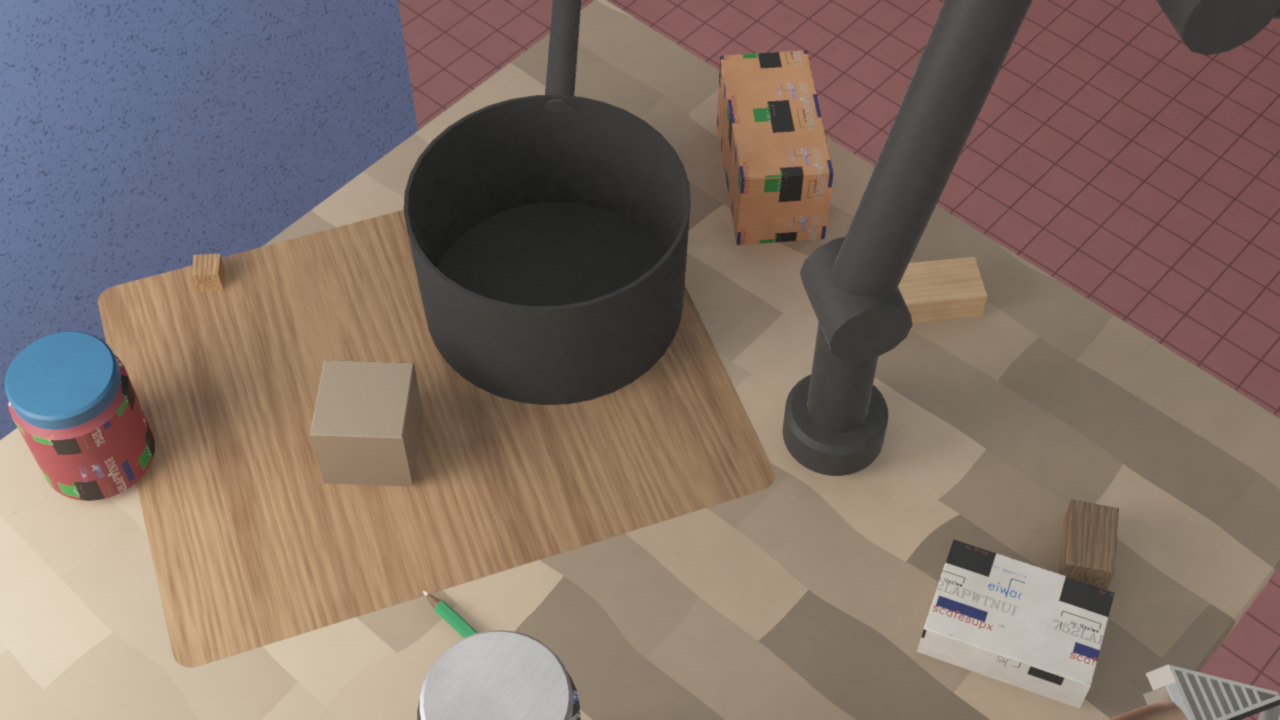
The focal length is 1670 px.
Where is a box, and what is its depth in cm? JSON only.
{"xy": [1017, 623], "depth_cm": 105.8}
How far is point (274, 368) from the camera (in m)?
1.22
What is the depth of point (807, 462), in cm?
115.6
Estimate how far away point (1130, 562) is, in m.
1.12
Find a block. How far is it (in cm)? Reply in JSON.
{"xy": [1089, 543], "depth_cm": 109.8}
